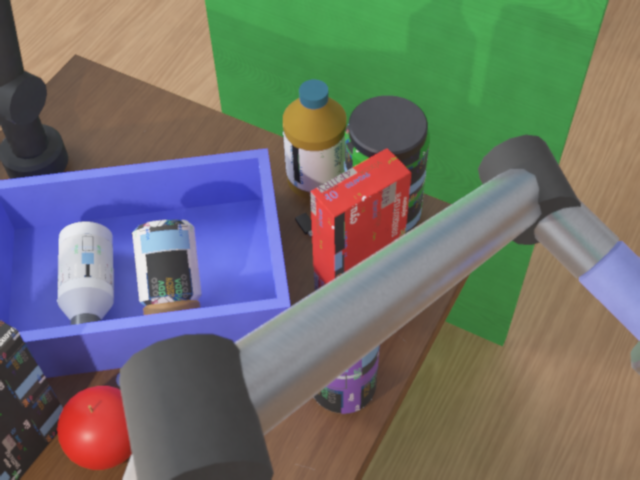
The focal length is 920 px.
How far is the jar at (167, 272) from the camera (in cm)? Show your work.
Actual span ≈ 9.0 cm
Endpoints: (162, 220), (172, 311)
Apparent span = √((172 - 162)² + (311 - 220)²) = 92 px
Distance = focal length × actual span / apparent span = 920 × 9.0 / 92 = 90.0 cm
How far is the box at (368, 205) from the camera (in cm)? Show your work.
Actual span ≈ 11.2 cm
Endpoints: (313, 241), (410, 179)
Apparent span = √((410 - 313)² + (241 - 179)²) = 115 px
Distance = focal length × actual span / apparent span = 920 × 11.2 / 115 = 89.6 cm
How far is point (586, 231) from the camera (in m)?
0.653
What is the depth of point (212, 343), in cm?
39.5
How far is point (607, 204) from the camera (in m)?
1.994
